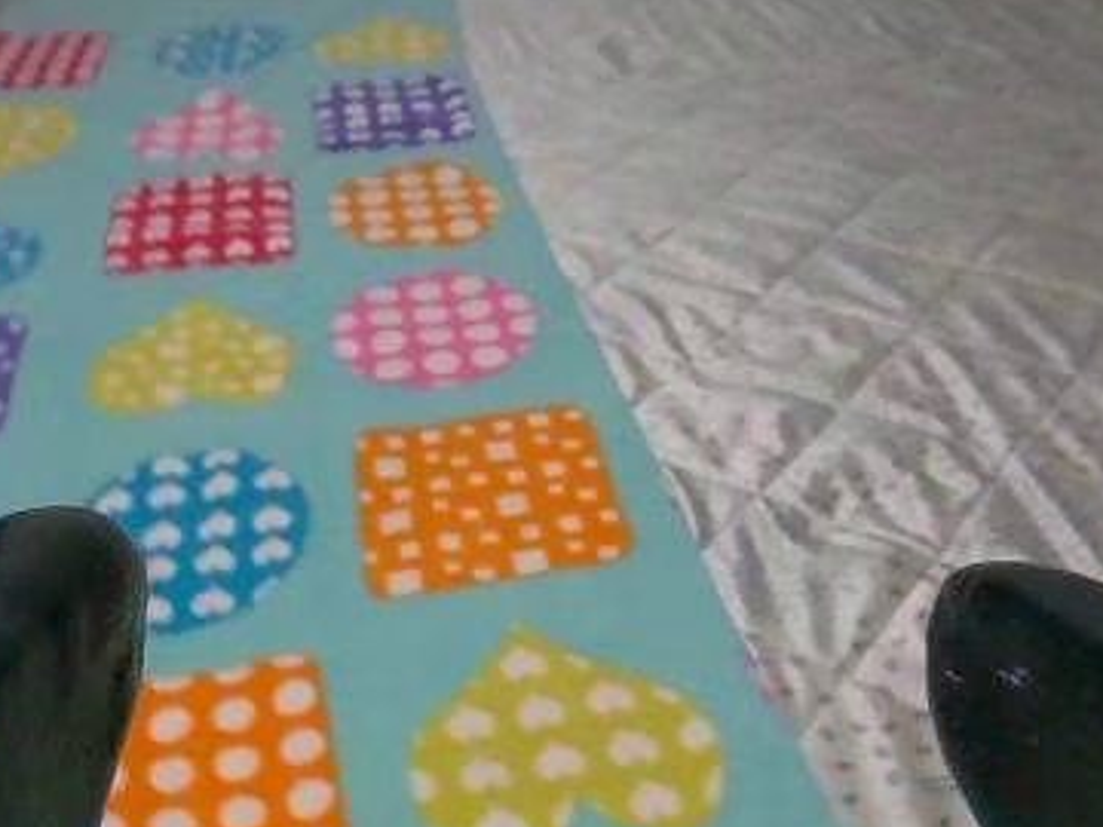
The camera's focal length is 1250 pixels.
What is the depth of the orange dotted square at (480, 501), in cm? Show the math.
Real span: about 13.2 cm
Edge pixels: (358, 517), (611, 485)
Span in the image = sqrt((611 - 358)^2 + (517 - 485)^2) = 255 px
Distance = focal length * real span / span in the image = 1250 * 13.2 / 255 = 64.7 cm
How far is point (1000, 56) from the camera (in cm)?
109.6
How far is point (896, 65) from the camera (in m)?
1.089
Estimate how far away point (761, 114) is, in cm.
101.5
